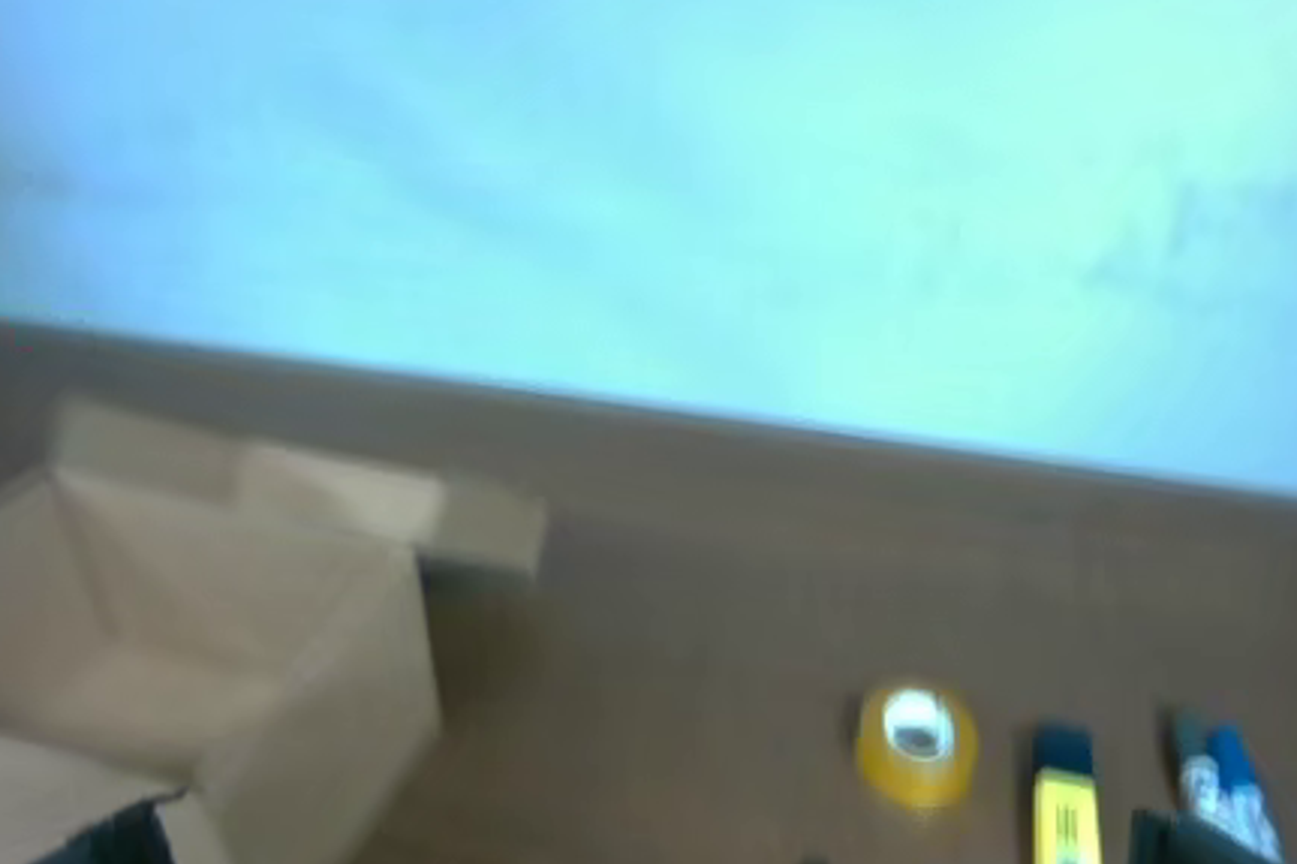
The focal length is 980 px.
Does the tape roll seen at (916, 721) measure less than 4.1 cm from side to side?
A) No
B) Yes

A)

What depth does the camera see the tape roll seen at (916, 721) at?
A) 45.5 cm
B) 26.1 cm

A)

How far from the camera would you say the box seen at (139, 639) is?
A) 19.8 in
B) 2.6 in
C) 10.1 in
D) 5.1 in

A)

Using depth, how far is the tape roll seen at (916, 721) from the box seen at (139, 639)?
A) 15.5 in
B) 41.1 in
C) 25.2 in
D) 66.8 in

A)

